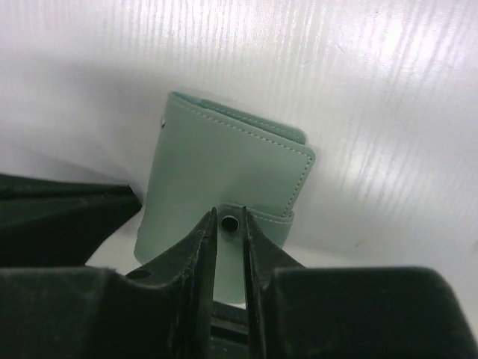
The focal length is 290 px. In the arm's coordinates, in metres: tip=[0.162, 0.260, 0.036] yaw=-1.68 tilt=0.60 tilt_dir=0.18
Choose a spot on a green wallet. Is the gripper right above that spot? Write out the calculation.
Green wallet: at (226, 158)
Going straight down, the gripper lands at: (233, 212)
Error right in the picture ≈ -0.002 m
Error up in the picture ≈ 0.030 m
Picture right, in the arm's axes = (cos(yaw), sin(yaw)) = (cos(-1.68), sin(-1.68)) = (-0.109, -0.994)
Picture up, in the arm's axes = (-sin(yaw), cos(yaw)) = (0.994, -0.109)
Move = error right × picture right + error up × picture up = -0.002 × (-0.109, -0.994) + 0.030 × (0.994, -0.109) = (0.030, -0.001) m
Target = tip + move = (0.162, 0.260) + (0.030, -0.001) = (0.192, 0.259) m
Length of the move = √(0.030² + (-0.001)²) = 0.030 m
Lined up (within 0.02 m)? 0.030 ≥ 0.02, so no
